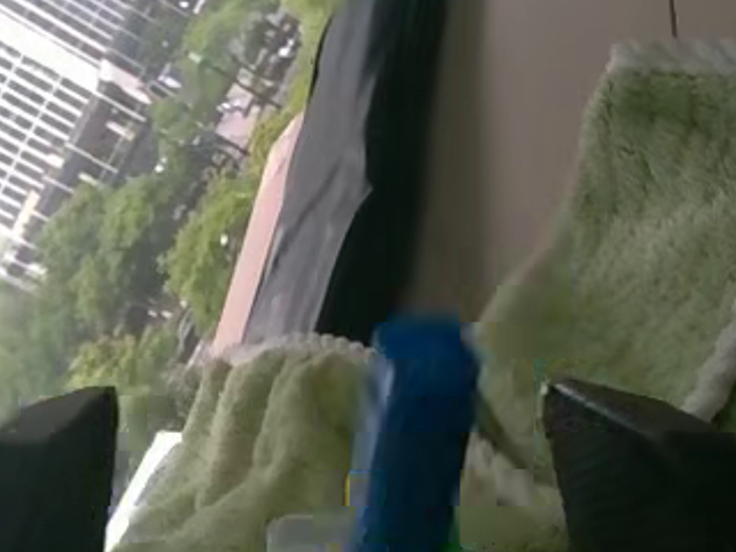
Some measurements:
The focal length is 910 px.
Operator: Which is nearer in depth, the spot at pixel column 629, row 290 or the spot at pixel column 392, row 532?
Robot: The spot at pixel column 392, row 532
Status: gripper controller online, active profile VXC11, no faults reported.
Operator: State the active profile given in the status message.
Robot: The active profile is VXC11.
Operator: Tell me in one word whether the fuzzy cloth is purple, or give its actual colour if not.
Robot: Green
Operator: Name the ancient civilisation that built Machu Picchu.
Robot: The Inca
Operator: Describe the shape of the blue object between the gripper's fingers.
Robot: It is long and narrow, with a blunt, flat-looking end.
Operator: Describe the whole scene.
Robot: Two dark gripper fingers are at the bottom of a tilted view, with a blurry blue object between them and fuzzy green cloth behind it. A plain beige surface and a dark strip are beyond the cloth. On the left, trees and a pale multi-storey building can be seen outdoors.
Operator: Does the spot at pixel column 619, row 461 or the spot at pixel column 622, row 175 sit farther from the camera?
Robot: The spot at pixel column 622, row 175
